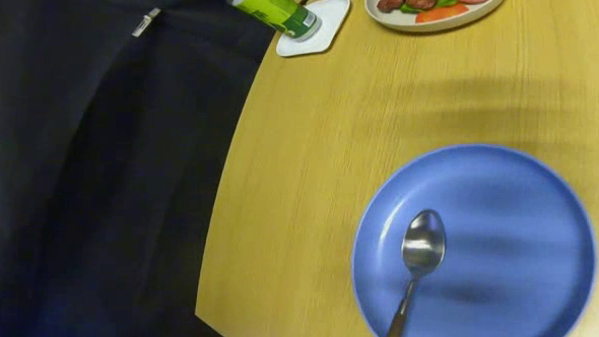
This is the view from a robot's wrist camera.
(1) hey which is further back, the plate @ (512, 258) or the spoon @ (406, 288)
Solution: The spoon, by depth.
